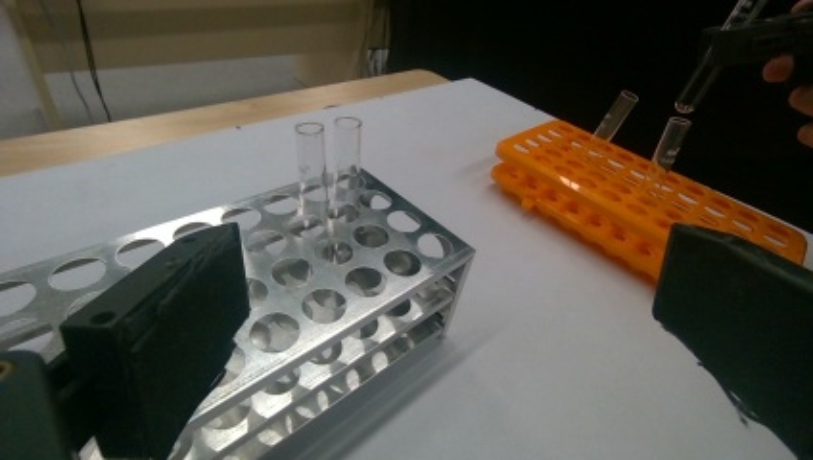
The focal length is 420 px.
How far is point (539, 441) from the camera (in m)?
0.221
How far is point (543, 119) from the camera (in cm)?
57.5
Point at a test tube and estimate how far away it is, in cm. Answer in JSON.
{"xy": [309, 129], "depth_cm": 21.6}
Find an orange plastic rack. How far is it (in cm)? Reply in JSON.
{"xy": [574, 177], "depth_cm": 35.8}
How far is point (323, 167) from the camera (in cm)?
22.8
